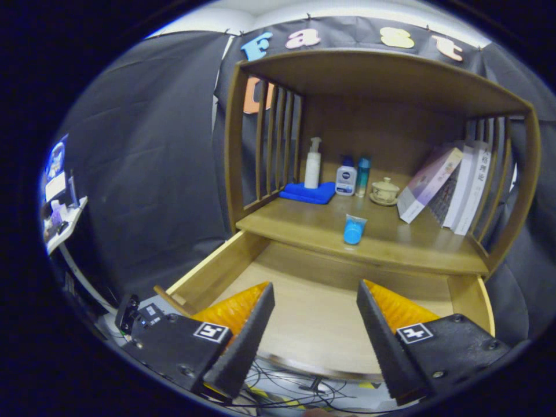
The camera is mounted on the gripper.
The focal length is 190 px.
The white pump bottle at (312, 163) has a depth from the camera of 57 cm.
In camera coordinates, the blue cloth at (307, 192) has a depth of 51 cm.
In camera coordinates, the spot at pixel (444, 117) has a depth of 32 cm.
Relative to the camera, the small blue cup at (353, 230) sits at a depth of 29 cm.
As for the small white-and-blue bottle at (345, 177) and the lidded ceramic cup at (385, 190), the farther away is the small white-and-blue bottle.
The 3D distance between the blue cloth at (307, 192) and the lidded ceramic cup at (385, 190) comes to 22 cm.
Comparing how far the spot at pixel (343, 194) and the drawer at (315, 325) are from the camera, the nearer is the drawer at (315, 325).
